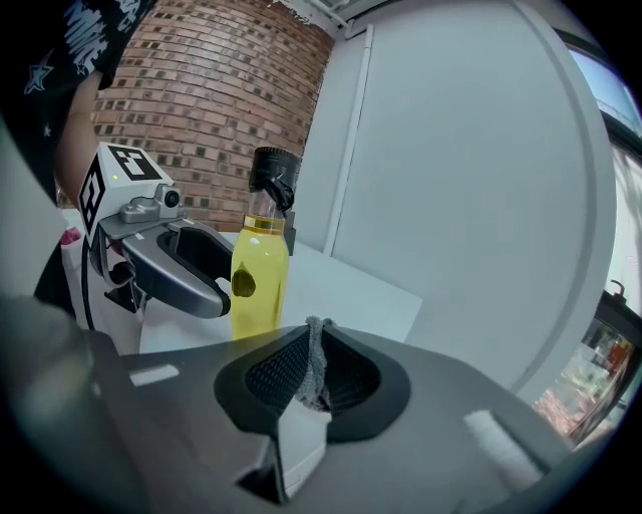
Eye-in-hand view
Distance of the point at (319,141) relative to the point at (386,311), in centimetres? about 89.7 centimetres
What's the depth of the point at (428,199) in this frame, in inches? about 15.5 inches
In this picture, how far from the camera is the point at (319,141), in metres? about 0.740 metres
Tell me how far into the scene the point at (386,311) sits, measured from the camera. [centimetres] about 30.9 centimetres
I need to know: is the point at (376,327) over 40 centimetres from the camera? nope
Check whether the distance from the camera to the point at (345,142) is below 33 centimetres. nope
